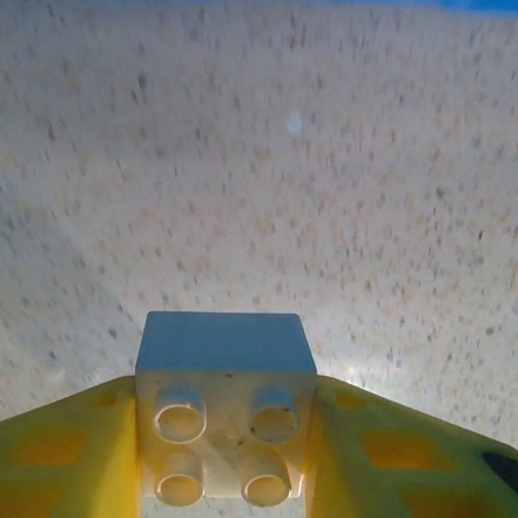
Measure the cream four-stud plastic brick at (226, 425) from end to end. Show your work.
Physical size: about 3.7 cm
Edges: (226, 313), (226, 497)
Apparent size = 497 - 313 = 184 px
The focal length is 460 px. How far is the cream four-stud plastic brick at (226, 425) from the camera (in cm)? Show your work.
Depth = focal length * physical size / apparent size = 460 * 3.7 / 184 = 9.2 cm
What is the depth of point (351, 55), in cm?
18.5
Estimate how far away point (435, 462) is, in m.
0.062
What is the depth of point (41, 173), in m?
0.181
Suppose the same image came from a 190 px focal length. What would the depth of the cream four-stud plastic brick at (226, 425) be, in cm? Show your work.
Depth = focal length * physical size / apparent size = 190 * 3.7 / 184 = 3.8 cm
